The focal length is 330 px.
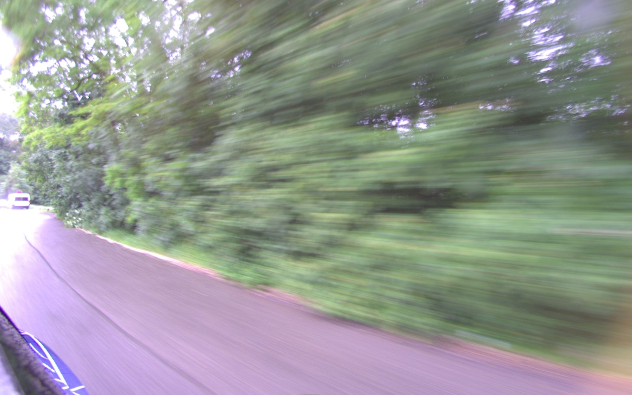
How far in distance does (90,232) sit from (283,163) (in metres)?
15.5

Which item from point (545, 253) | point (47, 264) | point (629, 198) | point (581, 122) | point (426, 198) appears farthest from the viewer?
point (47, 264)

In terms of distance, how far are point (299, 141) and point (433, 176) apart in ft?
5.72

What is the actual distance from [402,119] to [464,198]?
177cm

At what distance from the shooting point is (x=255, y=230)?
5862 mm

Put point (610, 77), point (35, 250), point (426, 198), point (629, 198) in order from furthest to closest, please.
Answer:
point (35, 250), point (426, 198), point (610, 77), point (629, 198)

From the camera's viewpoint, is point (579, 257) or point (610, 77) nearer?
point (579, 257)

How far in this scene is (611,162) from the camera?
2664 mm

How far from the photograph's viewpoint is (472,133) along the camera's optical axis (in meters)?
2.90

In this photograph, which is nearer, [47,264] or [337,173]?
[337,173]

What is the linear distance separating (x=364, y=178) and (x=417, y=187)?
2.56 feet

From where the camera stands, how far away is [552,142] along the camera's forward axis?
304 cm

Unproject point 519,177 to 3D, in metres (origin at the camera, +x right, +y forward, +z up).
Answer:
(2.34, 3.68, 0.20)

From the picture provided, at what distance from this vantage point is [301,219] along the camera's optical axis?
4.69 m

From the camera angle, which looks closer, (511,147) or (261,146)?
(511,147)

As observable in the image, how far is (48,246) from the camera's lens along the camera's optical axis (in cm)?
1143

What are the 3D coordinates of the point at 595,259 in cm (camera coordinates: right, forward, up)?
(209, 242, -45)

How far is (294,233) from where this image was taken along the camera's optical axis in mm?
4781

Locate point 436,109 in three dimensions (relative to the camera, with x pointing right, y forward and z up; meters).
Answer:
(1.40, 3.65, 0.94)

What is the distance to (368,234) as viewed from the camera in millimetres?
3904

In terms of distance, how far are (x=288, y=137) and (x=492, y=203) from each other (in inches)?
107

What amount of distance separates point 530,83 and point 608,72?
89 cm

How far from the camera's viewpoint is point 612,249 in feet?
8.76
